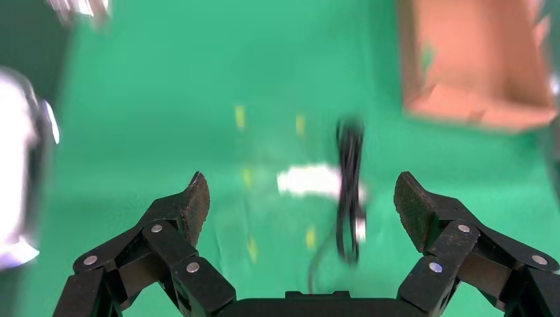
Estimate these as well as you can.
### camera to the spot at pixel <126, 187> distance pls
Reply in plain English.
The spot at pixel <126, 187> is at a depth of 0.270 m.

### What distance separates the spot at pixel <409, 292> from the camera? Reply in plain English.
The distance from the camera to the spot at pixel <409, 292> comes out to 0.072 m.

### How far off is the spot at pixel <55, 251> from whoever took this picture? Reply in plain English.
The estimated depth of the spot at pixel <55, 251> from the camera is 0.245 m.

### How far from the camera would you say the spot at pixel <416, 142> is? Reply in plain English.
The camera is separated from the spot at pixel <416, 142> by 0.350 m.

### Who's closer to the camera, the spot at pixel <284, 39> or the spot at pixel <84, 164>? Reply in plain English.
Between the spot at pixel <284, 39> and the spot at pixel <84, 164>, the one that comes first in depth is the spot at pixel <84, 164>.

